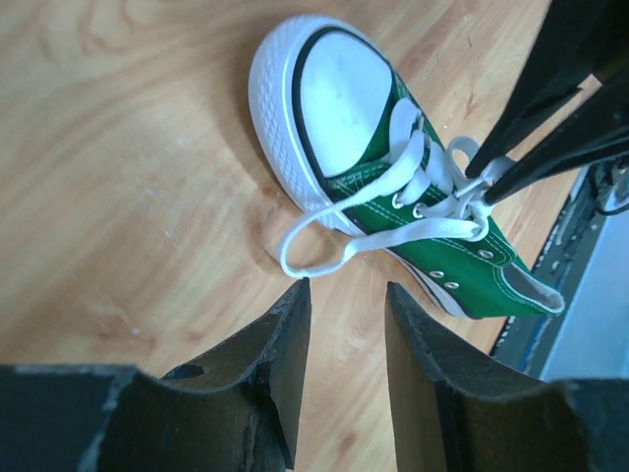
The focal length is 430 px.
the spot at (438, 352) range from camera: 8.5 cm.
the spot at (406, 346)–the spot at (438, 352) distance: 0.9 cm.
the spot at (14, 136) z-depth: 15.5 cm.
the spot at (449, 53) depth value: 30.0 cm.
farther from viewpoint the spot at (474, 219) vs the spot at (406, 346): The spot at (474, 219).
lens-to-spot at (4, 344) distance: 16.0 cm.
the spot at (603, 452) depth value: 2.9 cm.
